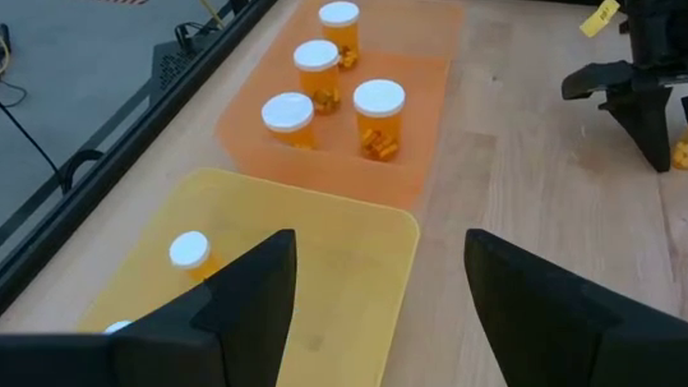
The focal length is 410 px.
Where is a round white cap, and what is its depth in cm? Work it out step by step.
Position in the image: (381, 92)
Opposite edges: (354, 98), (403, 98)
Size in the image = 403 − 354 = 49 px
True size ≈ 4.3 cm
Distance from the camera = focal length × true size ÷ size in the image = 410 × 4.3 ÷ 49 = 36.0 cm
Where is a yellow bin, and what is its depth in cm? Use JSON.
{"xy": [358, 236], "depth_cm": 32.8}
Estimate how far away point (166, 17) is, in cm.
232.0
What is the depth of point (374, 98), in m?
0.359
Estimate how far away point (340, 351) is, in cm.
28.9
